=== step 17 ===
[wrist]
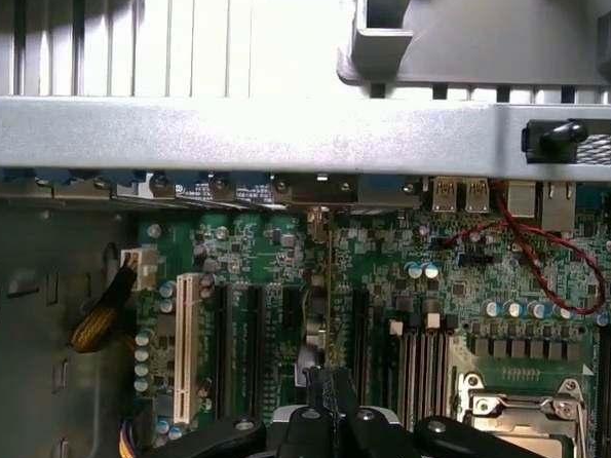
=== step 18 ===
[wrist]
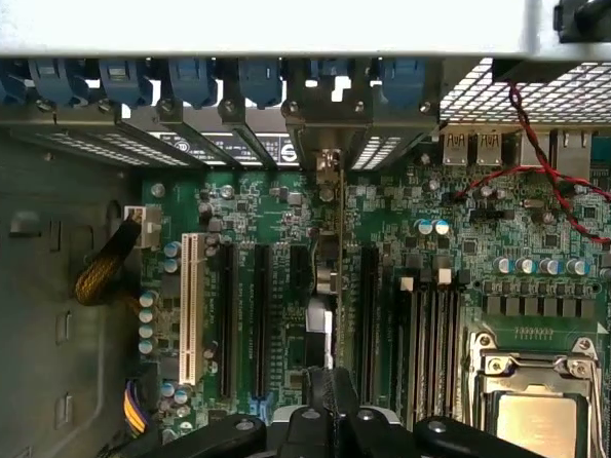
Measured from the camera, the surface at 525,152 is 20.5 cm away.
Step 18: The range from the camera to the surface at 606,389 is 23.3 cm.
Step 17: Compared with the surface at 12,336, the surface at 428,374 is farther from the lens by 8.1 cm.
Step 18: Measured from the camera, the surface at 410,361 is 23.1 cm away.
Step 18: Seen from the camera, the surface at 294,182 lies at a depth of 23.8 cm.
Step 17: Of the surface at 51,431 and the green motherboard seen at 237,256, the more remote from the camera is the green motherboard seen at 237,256.
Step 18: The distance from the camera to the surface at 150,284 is 24.1 cm.
